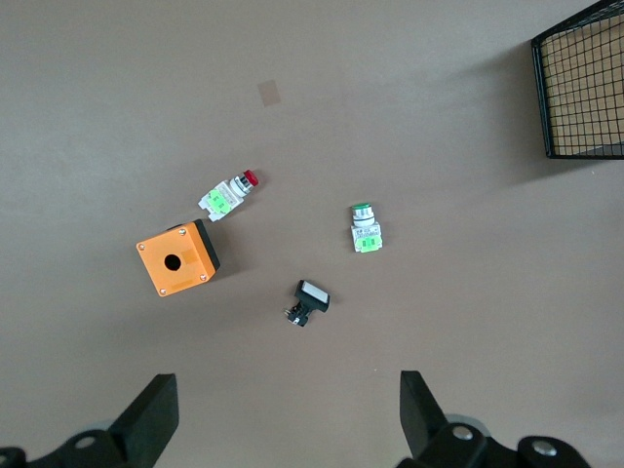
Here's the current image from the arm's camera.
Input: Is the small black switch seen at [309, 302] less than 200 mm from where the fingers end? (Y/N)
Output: N
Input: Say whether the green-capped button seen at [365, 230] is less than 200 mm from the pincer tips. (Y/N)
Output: N
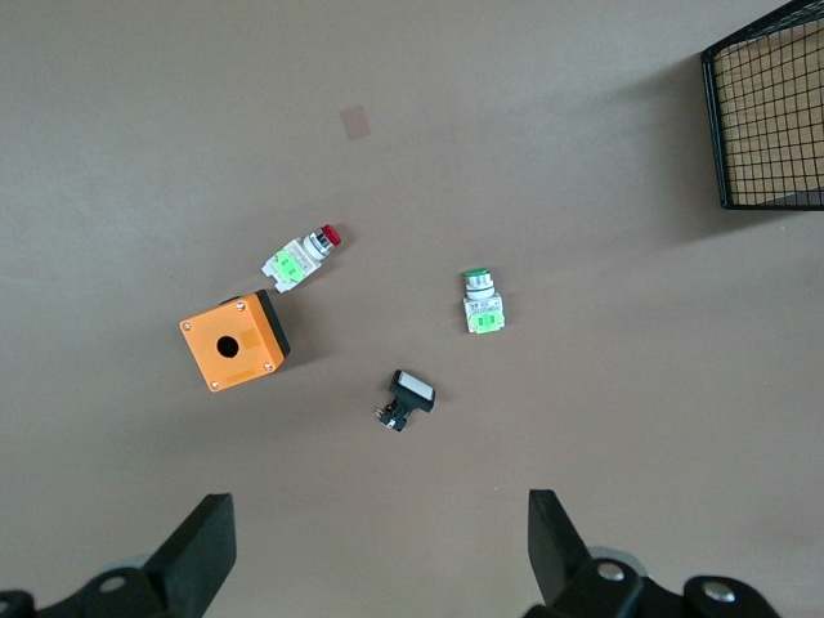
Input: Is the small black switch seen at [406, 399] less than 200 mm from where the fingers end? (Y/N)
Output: N
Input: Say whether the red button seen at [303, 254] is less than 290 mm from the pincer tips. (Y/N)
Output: N
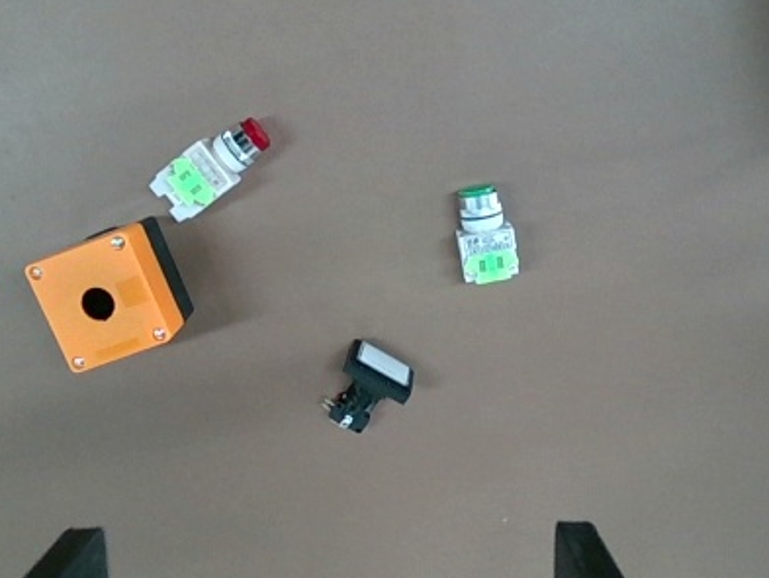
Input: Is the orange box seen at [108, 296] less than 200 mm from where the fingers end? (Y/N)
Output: N
